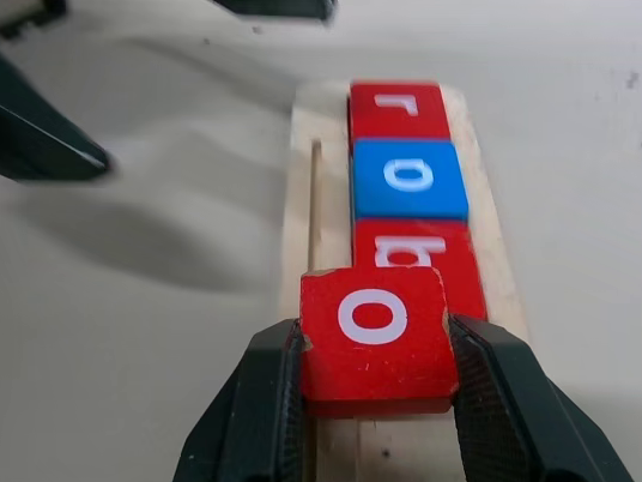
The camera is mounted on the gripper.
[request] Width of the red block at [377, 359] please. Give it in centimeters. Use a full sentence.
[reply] From the image, the width of the red block at [377, 359] is estimated at 2.7 centimeters.
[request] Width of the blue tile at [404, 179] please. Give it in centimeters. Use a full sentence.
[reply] From the image, the width of the blue tile at [404, 179] is estimated at 3.1 centimeters.
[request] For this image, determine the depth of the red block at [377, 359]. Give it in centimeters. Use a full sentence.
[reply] In this image, the depth of the red block at [377, 359] is roughly 8.9 centimeters.
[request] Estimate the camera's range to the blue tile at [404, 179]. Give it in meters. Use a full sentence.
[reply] Seen from the camera, the blue tile at [404, 179] lies at a depth of 0.134 meters.
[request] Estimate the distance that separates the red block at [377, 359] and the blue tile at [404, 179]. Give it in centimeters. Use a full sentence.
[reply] Measured in 3D, the distance from the red block at [377, 359] to the blue tile at [404, 179] is 6.4 centimeters.
